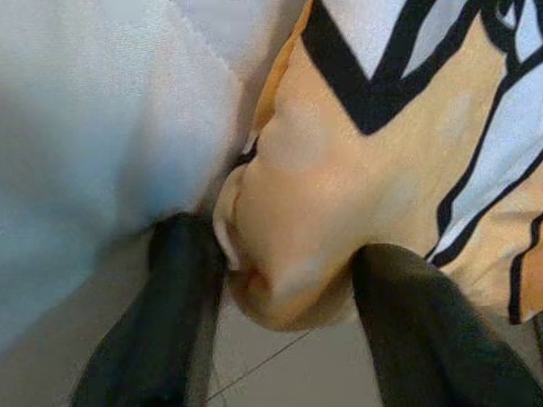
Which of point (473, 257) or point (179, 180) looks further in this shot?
point (473, 257)

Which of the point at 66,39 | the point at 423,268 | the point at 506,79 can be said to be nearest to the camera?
the point at 66,39

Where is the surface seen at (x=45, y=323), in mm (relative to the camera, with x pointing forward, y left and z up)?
(89, 46, -24)

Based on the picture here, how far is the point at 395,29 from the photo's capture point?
0.260ft

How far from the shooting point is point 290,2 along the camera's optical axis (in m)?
0.082

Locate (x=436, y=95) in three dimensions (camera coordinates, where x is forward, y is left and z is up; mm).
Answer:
(93, -33, 22)

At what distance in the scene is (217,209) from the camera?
0.288ft

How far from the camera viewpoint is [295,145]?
0.078m

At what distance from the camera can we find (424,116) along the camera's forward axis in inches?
3.61

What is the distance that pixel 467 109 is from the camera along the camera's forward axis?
4.22 inches

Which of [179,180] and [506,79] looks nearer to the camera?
[179,180]

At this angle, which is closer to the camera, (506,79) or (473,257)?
(506,79)

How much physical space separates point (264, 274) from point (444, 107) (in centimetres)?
5.2

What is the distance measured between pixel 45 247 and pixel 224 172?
0.037m

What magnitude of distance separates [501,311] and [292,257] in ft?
0.639

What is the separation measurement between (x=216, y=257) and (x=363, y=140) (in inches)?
1.38

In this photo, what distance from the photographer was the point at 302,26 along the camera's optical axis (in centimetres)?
8.0

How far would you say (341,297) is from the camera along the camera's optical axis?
10.3 cm

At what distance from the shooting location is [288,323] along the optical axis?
0.096m

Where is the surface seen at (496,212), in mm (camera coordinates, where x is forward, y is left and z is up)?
(188, -92, -4)

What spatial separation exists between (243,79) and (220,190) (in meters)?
0.023

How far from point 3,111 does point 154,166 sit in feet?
0.089

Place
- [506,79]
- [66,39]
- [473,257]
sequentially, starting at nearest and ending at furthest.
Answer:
[66,39] → [506,79] → [473,257]
